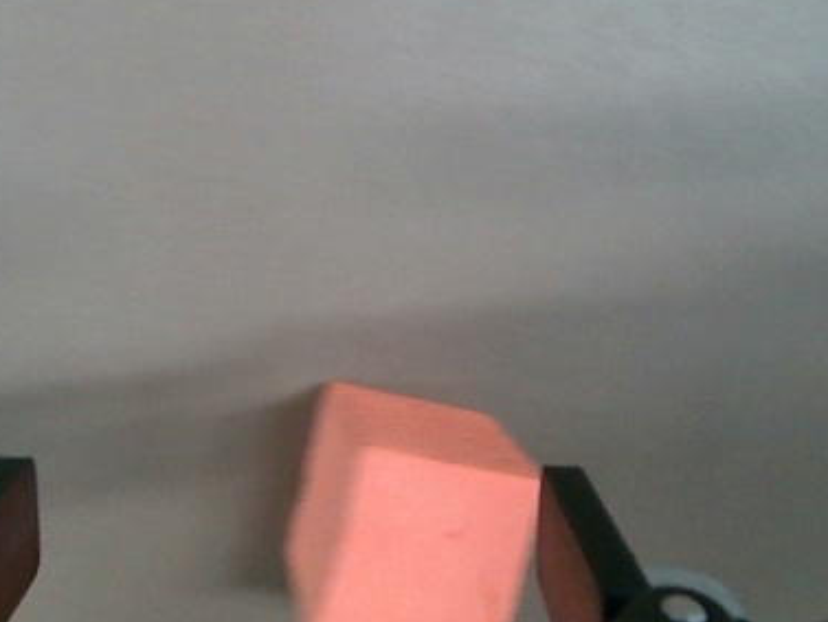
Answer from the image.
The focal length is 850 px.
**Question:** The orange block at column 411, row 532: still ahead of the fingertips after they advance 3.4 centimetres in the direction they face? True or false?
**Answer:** true

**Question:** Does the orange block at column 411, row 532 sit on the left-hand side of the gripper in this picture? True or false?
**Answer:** false

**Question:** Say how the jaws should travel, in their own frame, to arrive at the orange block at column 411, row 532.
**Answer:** 2.9 centimetres to the right, 3.5 centimetres down, 6.1 centimetres forward

